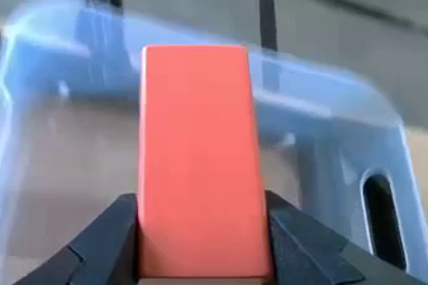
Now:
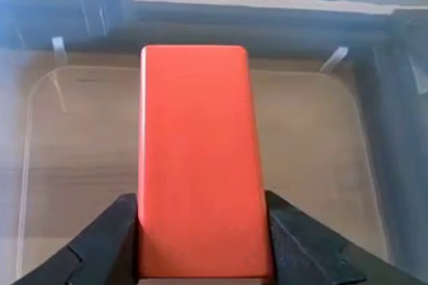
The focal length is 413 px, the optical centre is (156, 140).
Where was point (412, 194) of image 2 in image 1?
hidden
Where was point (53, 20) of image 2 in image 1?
[67, 72]
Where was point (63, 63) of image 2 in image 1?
[63, 107]
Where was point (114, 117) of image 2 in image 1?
[99, 160]
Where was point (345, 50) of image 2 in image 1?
[292, 136]
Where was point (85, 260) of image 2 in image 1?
on the gripper
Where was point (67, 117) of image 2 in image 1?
[59, 153]
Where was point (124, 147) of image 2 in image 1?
[104, 188]
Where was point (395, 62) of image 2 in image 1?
[329, 155]
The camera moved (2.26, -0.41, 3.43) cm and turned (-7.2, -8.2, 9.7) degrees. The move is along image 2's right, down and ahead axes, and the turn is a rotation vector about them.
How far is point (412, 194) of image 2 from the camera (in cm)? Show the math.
Match in image 1: hidden, so can't triangulate
Estimated depth: about 19.9 cm
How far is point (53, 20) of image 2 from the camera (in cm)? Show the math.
Match in image 1: (67, 72)
Lens distortion: small
Without the rotation = (67, 72) rotated by (7.2, 8.2, -9.7) degrees = (111, 31)
Parallax in x = 111 - 53 = 58 px
Pixels from centre = 111 - 156 = -45 px
Depth = (focal length * move right - pixels from centre * move ahead) / parallax = (413 * 2.26 - (-45) * 3.43) / 58 = (933.38 - (-154.35)) / 58 = 1087.73 / 58 = 18.8 cm
